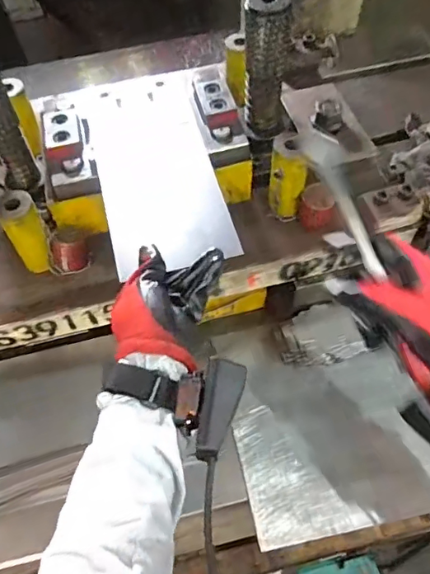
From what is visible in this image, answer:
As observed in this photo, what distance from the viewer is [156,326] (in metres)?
0.39

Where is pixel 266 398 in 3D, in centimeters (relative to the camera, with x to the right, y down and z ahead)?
(6.5, 14.3, 64.0)

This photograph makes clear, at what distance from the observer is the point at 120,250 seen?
0.49 m

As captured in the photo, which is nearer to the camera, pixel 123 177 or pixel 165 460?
pixel 165 460

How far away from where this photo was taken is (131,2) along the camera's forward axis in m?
2.01

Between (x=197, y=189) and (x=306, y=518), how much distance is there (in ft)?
1.23

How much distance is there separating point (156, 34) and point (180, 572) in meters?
1.97

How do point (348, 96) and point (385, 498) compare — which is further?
point (348, 96)

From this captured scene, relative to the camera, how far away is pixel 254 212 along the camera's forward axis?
0.60 meters

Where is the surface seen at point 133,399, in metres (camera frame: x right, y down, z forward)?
(-0.059, 0.082, 0.360)

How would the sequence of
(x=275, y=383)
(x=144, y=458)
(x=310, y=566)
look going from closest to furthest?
(x=144, y=458) → (x=275, y=383) → (x=310, y=566)

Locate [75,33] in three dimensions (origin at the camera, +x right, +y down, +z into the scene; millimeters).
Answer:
(-617, -1116, 2176)

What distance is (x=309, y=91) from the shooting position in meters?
0.71

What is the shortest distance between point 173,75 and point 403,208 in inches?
12.83

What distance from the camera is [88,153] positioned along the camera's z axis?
55.6cm

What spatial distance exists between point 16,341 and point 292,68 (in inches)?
21.62

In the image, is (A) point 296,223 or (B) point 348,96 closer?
(A) point 296,223

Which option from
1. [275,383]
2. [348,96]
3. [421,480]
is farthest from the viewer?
[348,96]

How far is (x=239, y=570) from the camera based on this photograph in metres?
1.20

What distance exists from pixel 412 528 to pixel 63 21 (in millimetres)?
2243

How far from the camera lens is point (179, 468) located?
350 millimetres

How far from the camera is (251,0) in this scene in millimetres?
507

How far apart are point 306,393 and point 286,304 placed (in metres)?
0.12
